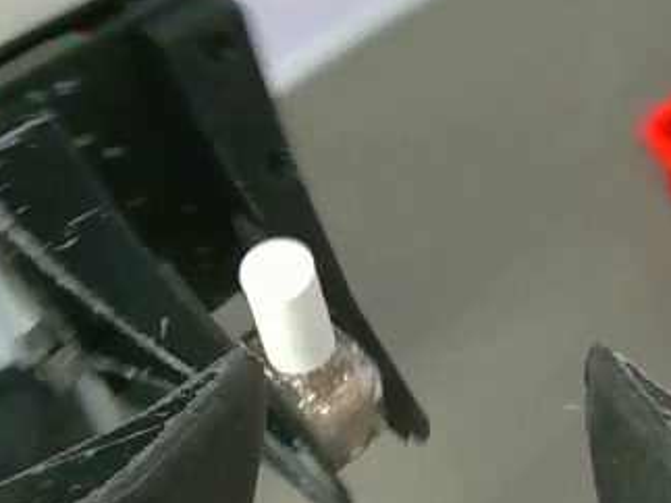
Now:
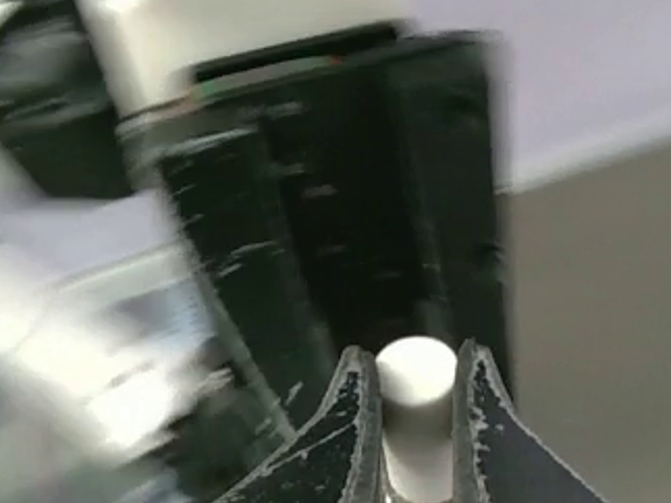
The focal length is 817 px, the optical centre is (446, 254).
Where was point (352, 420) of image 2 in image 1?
on the gripper
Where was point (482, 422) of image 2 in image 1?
on the gripper
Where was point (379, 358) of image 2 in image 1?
moved
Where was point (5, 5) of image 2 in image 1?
out of view
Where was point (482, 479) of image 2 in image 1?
on the gripper
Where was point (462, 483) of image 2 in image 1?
on the gripper
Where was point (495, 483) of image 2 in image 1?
on the gripper
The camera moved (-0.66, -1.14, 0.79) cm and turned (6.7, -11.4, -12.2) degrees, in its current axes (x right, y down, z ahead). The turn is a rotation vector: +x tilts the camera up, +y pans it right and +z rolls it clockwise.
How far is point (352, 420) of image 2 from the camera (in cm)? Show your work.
Same point in image 1: it moves with the camera, so can't triangulate
Depth ≈ 10.6 cm
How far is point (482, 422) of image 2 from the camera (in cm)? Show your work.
Same point in image 1: it moves with the camera, so can't triangulate
Depth ≈ 10.5 cm
